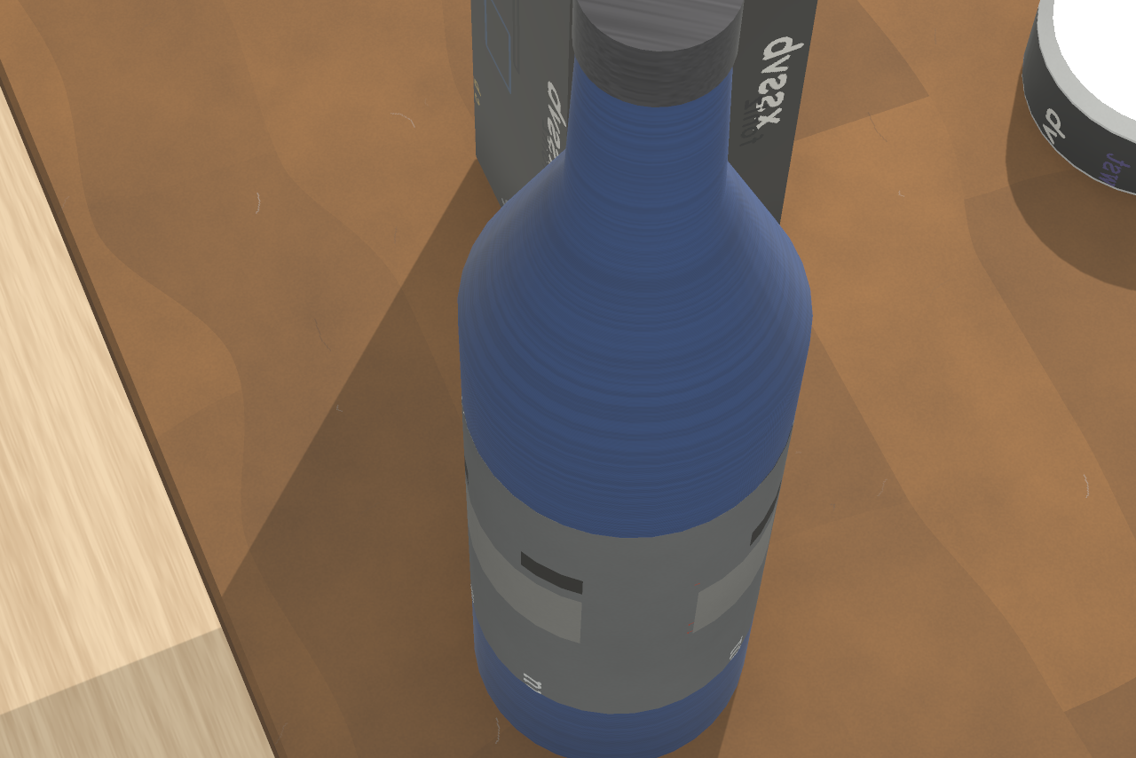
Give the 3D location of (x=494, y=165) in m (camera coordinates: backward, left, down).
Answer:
(-0.755, 0.022, -0.064)

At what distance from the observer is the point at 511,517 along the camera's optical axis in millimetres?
570

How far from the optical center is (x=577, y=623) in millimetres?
602

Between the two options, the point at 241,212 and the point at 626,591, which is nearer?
the point at 626,591

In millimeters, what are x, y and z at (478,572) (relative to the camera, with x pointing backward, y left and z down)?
(-629, 22, 48)

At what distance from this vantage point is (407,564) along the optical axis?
714 mm

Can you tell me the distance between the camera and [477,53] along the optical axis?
723mm

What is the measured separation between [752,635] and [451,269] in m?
0.15

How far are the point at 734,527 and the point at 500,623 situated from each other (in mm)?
89

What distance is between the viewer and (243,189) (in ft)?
2.53

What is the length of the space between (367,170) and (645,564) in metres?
0.25

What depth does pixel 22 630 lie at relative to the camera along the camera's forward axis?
1.40 meters

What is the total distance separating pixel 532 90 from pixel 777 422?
16.9 cm

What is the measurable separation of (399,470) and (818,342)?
13.0 centimetres

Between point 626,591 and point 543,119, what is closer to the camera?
point 626,591

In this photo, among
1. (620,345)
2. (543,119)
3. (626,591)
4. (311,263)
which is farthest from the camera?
(311,263)

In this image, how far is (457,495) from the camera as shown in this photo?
72.4 cm

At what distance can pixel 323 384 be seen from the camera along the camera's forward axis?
0.74m

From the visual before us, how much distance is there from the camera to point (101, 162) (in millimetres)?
775

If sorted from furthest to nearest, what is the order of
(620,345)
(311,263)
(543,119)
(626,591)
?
(311,263) > (543,119) > (626,591) > (620,345)

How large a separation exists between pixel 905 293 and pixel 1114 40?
0.10m

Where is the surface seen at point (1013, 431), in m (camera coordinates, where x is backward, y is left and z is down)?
(-0.736, -0.130, 0.015)

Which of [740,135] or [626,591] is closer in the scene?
[626,591]
